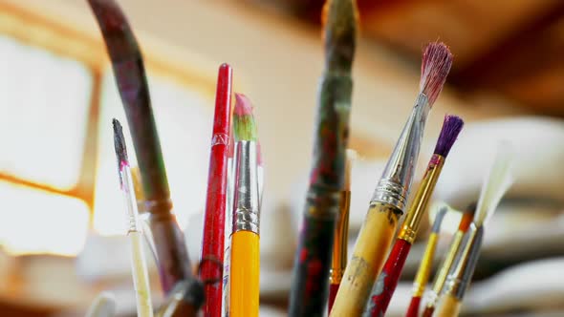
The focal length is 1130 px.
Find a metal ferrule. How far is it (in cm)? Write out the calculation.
Position in the image: (403, 158)
Edge pixels: (387, 202), (425, 95)
Apparent size = sqrt((425 - 387)^2 + (202 - 95)^2) = 114 px
True size ≈ 3.9 cm
Depth = focal length * true size / apparent size = 1130 * 3.9 / 114 = 38.7 cm
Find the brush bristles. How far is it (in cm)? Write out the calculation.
Position in the image: (495, 184)
Edge pixels: (479, 225), (509, 145)
Apparent size = sqrt((509 - 479)^2 + (225 - 145)^2) = 85 px
True size ≈ 3.3 cm
Depth = focal length * true size / apparent size = 1130 * 3.3 / 85 = 43.9 cm
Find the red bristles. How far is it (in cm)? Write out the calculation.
Position in the image: (434, 70)
Edge pixels: (429, 105), (440, 43)
Apparent size = sqrt((440 - 429)^2 + (105 - 43)^2) = 63 px
True size ≈ 2.2 cm
Depth = focal length * true size / apparent size = 1130 * 2.2 / 63 = 39.5 cm
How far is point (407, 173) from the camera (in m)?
0.380
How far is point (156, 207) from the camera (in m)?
0.351
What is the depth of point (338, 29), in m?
0.341
